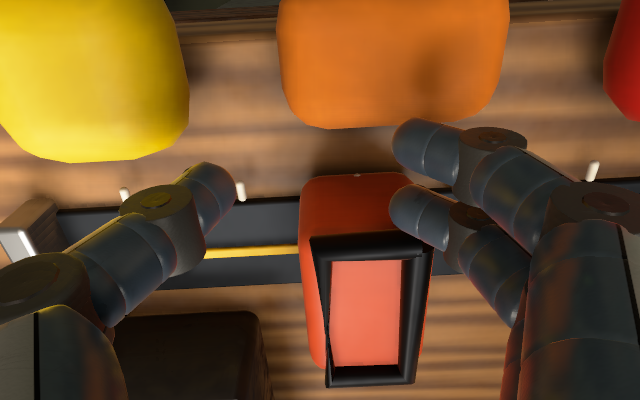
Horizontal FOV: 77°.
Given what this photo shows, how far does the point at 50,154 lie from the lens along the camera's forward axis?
0.144 metres

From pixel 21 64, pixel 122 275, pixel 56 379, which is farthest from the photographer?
pixel 21 64

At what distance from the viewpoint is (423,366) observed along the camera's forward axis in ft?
0.909

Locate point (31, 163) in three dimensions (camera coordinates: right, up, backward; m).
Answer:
(-0.138, 0.017, -0.191)

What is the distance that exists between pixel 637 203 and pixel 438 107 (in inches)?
2.92

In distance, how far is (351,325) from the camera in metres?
0.172

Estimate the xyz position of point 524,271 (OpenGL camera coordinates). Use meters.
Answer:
(0.047, -0.016, -0.092)

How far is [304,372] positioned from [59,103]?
8.85 inches

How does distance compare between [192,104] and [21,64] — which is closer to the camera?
[21,64]

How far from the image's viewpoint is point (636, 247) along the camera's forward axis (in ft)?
0.203

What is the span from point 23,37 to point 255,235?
12.4cm

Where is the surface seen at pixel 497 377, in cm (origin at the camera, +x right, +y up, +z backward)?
(12.7, -12.7, -28.5)

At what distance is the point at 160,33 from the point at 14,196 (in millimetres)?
132

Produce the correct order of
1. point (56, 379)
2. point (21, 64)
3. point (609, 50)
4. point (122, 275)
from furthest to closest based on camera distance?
point (609, 50)
point (21, 64)
point (122, 275)
point (56, 379)

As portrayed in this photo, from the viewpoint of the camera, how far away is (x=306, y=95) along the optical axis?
5.26 inches

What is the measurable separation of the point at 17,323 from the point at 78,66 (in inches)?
3.43

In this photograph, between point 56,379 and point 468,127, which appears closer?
point 56,379

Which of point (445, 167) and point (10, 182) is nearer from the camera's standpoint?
point (445, 167)

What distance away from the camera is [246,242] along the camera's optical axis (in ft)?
0.691

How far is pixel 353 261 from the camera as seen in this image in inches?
6.02

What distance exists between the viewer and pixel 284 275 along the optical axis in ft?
0.732

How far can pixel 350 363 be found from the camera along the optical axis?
185 mm

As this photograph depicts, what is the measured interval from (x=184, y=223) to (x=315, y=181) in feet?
0.294
